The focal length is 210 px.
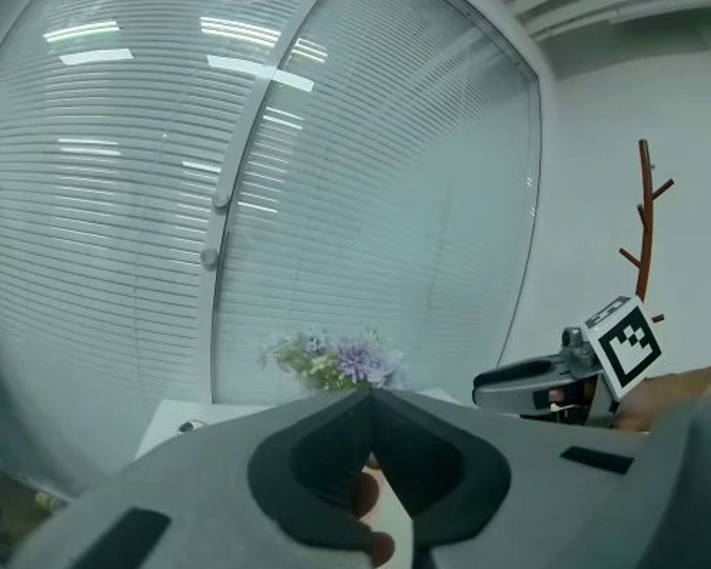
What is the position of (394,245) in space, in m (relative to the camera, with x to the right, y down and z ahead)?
(0.097, -0.099, 0.530)

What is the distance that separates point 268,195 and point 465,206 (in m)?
0.557

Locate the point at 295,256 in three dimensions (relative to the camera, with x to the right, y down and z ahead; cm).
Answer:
(-12.7, -5.9, 44.7)

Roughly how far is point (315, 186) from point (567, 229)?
1019mm

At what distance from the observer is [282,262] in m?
0.438

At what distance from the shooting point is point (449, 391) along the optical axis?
74.3 centimetres

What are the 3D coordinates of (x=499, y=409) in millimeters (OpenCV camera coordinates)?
(143, 127, 171)

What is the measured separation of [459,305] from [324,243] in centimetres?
48.8

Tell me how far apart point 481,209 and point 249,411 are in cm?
87.6

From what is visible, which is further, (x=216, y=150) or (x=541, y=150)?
(x=541, y=150)

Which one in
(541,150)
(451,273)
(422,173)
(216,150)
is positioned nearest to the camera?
(216,150)

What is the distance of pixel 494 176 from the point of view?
63.2 centimetres

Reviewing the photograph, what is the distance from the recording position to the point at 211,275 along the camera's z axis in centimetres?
36.9

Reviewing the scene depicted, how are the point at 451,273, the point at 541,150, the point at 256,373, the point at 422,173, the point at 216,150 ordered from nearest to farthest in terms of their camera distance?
1. the point at 216,150
2. the point at 256,373
3. the point at 422,173
4. the point at 451,273
5. the point at 541,150

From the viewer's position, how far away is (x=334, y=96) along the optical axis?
15.68 inches

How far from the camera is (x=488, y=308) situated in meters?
0.737

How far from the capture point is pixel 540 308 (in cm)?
74.8

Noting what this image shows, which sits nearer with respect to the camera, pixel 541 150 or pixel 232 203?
pixel 232 203

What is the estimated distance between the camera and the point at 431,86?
47.7 centimetres

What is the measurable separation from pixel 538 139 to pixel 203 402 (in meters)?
1.603

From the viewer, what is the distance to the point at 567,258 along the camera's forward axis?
670mm

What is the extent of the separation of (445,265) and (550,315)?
59.4 cm

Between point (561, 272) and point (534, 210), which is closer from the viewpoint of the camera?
point (561, 272)
